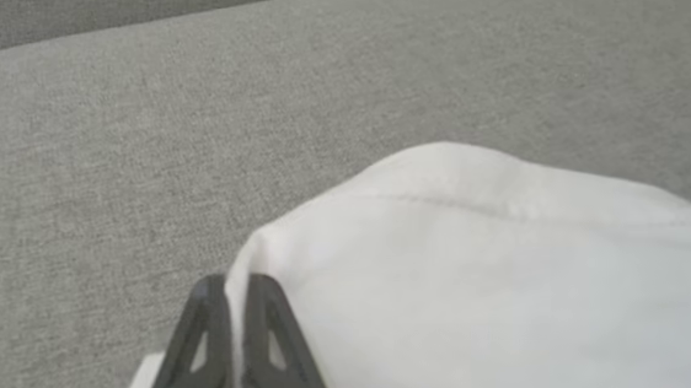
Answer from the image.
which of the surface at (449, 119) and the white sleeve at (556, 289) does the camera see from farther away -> the surface at (449, 119)
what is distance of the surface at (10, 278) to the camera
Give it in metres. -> 0.126m
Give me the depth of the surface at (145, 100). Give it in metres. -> 0.175m
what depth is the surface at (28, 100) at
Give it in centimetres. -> 17.3cm
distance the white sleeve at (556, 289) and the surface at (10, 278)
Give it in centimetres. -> 11.7cm
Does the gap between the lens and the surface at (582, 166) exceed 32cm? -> no
